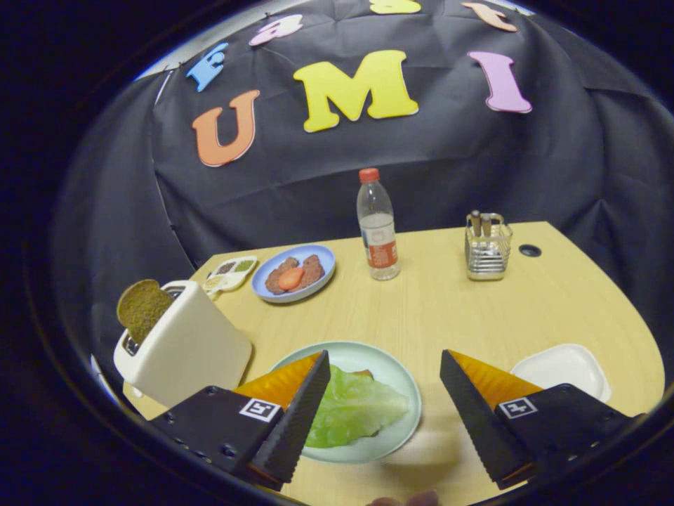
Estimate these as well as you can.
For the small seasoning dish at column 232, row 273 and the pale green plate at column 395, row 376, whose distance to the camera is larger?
the small seasoning dish
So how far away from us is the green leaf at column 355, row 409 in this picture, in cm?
about 18.8 cm
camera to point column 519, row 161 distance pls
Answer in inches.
about 19.9 in
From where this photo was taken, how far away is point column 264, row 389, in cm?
about 9.2 cm
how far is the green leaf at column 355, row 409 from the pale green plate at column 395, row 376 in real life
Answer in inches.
about 2.9 in
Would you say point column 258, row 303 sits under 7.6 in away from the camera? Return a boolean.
false
